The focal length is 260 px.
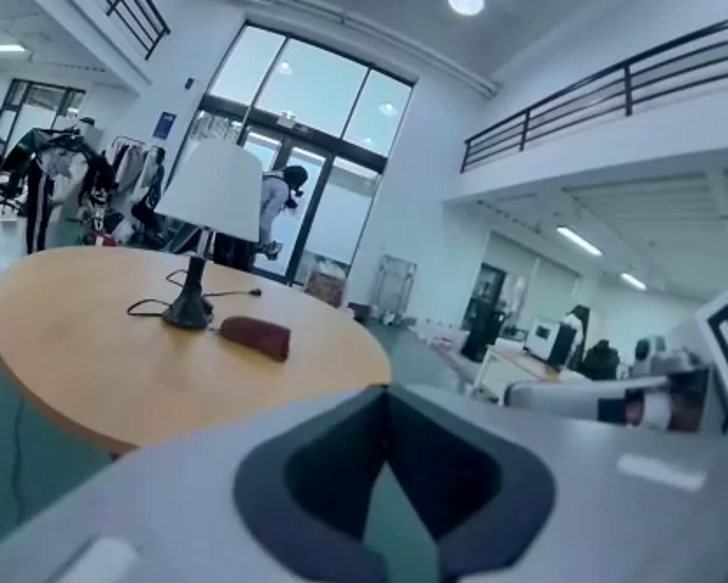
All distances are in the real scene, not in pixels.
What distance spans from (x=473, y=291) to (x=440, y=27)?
4494 millimetres

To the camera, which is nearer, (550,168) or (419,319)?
(550,168)

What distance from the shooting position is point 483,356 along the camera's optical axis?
4060 mm

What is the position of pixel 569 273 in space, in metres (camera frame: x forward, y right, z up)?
(4.648, 4.292, 0.266)

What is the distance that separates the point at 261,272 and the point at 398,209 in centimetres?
233.7

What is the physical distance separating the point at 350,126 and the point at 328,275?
93.23 inches

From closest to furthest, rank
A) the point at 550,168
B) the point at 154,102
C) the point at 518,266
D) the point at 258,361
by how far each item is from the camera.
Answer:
the point at 258,361
the point at 550,168
the point at 154,102
the point at 518,266

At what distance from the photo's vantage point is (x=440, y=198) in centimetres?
392.7

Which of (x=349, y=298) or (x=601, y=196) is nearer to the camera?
(x=601, y=196)

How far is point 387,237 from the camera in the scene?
396.8cm

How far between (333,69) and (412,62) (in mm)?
1288

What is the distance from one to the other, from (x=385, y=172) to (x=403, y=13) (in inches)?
102.34

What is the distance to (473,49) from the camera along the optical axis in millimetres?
3027

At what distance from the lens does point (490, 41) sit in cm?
277.5

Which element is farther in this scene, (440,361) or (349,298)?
(349,298)

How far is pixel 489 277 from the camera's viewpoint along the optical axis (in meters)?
4.41

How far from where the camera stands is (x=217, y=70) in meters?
2.99

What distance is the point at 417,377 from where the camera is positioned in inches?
94.23

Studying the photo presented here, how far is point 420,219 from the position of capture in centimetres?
396.8

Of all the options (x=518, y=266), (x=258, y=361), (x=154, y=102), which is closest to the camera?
(x=258, y=361)

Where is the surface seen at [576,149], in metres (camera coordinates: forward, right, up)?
(1.716, 1.885, 1.207)

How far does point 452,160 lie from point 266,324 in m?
4.27

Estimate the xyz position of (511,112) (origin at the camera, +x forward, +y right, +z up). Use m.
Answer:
(2.878, 2.085, 2.471)
